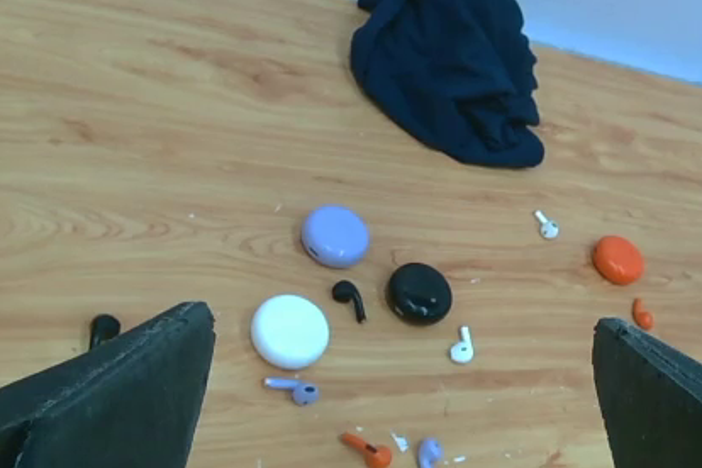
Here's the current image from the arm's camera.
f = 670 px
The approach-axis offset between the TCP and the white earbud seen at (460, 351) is 0.17 m.
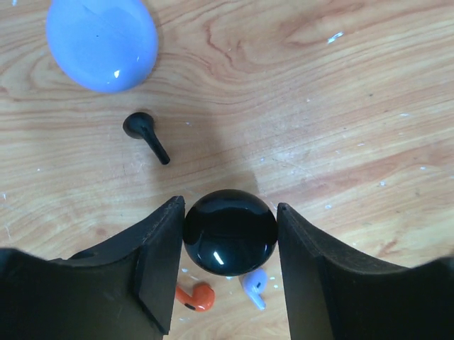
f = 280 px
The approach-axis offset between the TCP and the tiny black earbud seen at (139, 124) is 0.03 m.
